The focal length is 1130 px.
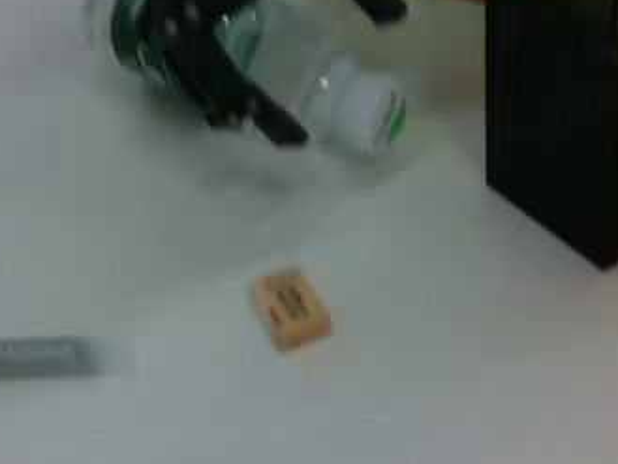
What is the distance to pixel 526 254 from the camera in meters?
0.470

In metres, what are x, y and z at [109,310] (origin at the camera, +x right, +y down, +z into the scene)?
(-0.083, 0.033, 0.470)

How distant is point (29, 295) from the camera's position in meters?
0.481

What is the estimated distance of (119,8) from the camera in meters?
0.540

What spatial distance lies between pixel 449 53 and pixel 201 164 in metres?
0.139

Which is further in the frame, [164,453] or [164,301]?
[164,301]

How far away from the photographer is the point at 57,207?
52.2cm

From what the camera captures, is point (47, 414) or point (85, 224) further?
point (85, 224)

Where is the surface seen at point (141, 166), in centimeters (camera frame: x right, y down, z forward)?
(-8.0, -3.1, 53.9)

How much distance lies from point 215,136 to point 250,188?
0.046 m

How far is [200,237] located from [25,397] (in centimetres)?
10.6

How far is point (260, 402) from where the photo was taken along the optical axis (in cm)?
42.6

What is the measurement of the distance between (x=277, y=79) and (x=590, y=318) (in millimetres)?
176

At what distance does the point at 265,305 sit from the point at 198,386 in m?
0.042

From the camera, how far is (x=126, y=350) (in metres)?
0.452

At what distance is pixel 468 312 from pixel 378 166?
99 millimetres

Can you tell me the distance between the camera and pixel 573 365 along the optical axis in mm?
426

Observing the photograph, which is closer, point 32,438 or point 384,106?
point 32,438

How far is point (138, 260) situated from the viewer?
49.1 cm

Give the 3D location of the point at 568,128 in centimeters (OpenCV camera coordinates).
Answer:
(9.7, -3.9, 43.2)

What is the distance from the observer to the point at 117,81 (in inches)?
23.34
